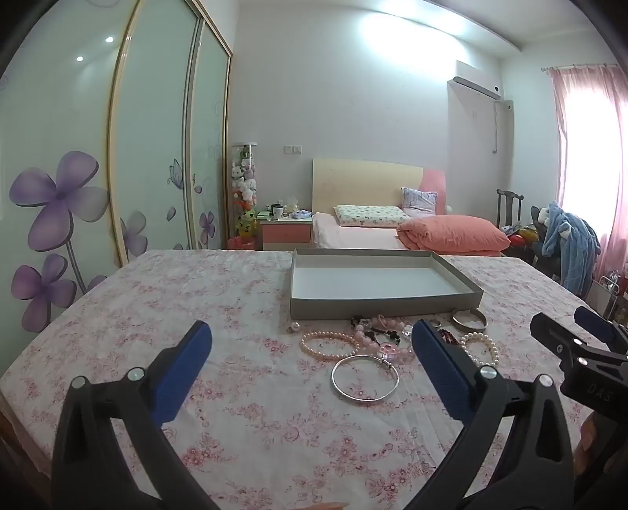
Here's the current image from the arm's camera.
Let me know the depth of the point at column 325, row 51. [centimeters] 185
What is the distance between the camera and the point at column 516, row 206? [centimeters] 209
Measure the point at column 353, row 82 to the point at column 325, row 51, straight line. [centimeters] 47
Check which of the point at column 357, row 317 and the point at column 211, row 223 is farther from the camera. point at column 211, row 223
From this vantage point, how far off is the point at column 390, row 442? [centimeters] 15
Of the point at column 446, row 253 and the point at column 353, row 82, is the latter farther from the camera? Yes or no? yes
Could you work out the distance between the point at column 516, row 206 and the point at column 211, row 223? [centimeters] 335
